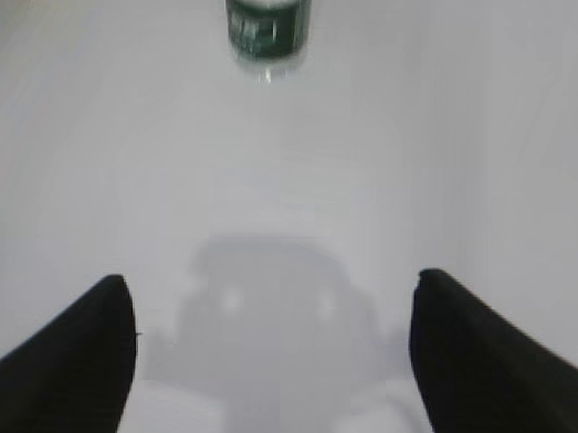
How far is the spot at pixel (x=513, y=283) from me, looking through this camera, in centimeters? 32.9 cm.
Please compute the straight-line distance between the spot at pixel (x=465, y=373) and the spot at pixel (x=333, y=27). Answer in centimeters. 35.6 cm.
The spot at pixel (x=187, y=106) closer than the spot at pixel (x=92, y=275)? Nope.
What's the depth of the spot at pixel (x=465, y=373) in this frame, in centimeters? 9.3 cm.
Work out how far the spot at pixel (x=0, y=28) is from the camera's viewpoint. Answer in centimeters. 39.8 cm.
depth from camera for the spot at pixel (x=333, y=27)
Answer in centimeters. 40.6 cm.
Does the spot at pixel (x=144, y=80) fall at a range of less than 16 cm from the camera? Nope.
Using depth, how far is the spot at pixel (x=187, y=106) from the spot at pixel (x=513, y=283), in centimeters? 23.9 cm.
